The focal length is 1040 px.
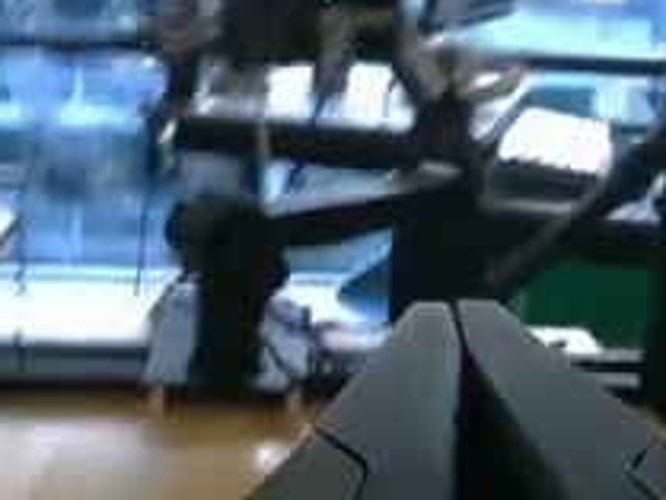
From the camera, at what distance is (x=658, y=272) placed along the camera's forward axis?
2.780ft

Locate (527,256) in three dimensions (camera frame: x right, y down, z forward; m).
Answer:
(0.154, 0.004, 0.820)

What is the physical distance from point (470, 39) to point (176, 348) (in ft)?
2.889

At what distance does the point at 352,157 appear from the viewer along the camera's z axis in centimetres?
104.8

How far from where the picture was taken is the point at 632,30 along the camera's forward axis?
313.1 cm

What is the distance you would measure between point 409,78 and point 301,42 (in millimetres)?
215

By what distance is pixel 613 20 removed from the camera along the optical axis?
3.126m

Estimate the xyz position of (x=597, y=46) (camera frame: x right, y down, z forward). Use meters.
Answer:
(0.819, -0.634, 3.144)

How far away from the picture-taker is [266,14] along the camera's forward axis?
704 millimetres

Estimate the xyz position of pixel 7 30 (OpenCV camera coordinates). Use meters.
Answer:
(-0.997, -0.677, 3.129)

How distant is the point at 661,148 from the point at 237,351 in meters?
0.374

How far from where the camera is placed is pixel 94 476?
28.08 inches

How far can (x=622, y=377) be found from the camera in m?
0.885

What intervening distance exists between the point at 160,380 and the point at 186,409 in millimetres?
30

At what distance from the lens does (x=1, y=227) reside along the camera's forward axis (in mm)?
710

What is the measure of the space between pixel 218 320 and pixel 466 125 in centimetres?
30.3

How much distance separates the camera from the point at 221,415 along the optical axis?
31.87 inches

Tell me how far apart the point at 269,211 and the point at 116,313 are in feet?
0.737
